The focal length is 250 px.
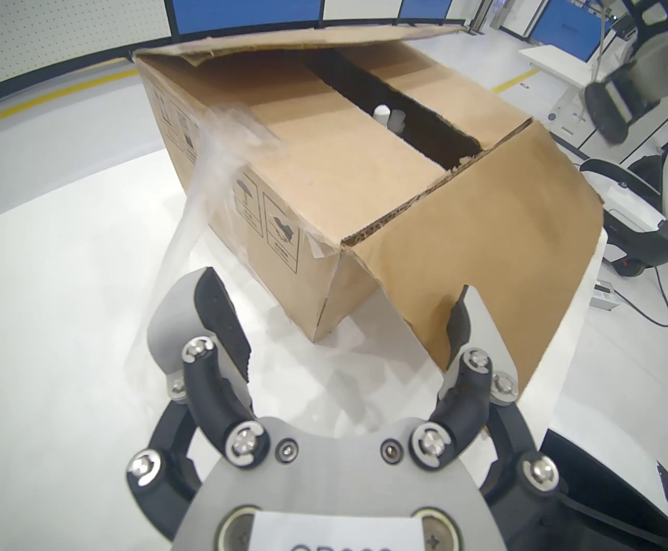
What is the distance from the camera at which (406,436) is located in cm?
6.2

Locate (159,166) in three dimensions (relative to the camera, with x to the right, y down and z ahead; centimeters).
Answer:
(-25.1, -15.1, 33.4)

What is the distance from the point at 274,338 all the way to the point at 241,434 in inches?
7.68

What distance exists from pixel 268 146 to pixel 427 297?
0.408ft

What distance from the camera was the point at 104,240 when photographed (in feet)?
0.871

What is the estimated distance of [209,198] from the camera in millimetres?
148

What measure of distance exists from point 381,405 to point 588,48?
7.567 metres

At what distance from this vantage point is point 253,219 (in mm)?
176

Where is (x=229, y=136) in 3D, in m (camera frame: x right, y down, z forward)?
(-0.064, -0.080, 0.140)

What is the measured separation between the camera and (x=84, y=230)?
266 millimetres

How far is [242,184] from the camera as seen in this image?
0.157m

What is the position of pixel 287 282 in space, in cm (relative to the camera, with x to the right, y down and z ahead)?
(-4.2, 0.6, 20.0)

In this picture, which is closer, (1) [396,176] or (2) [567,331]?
(1) [396,176]

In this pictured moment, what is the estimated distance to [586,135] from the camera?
2.010 metres

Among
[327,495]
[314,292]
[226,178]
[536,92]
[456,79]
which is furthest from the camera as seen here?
[536,92]

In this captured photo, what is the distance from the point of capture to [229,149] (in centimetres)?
13.8

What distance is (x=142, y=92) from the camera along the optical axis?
1.382 meters

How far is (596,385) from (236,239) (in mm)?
1590

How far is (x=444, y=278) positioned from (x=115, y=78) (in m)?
2.298

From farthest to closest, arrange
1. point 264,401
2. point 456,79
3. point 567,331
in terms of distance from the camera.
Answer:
point 567,331
point 456,79
point 264,401

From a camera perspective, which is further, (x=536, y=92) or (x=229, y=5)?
(x=536, y=92)

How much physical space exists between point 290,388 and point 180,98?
242 mm

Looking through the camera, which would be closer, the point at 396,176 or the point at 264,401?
the point at 396,176
